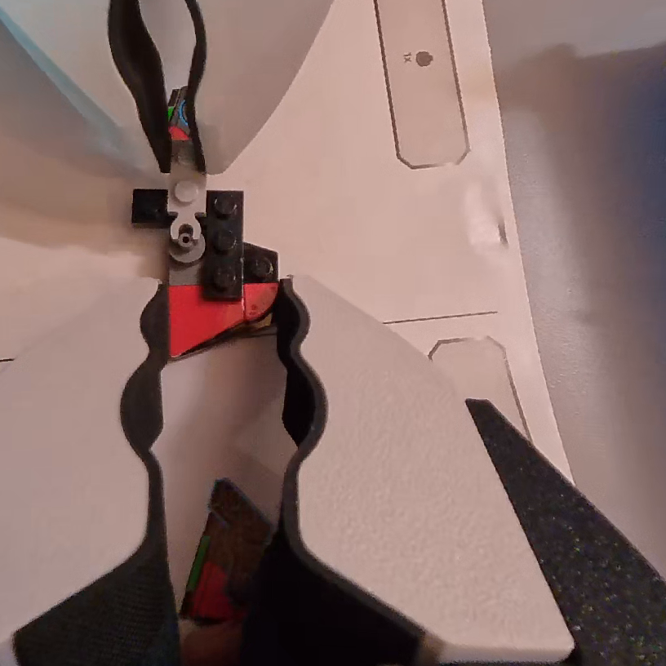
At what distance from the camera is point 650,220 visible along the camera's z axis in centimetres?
16.7

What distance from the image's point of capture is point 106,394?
0.09m

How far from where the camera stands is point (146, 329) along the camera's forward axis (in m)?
0.11

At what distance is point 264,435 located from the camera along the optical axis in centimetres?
14.0

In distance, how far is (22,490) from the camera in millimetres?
74

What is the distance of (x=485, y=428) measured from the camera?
0.09 meters

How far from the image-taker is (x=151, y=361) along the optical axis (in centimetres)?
9.9
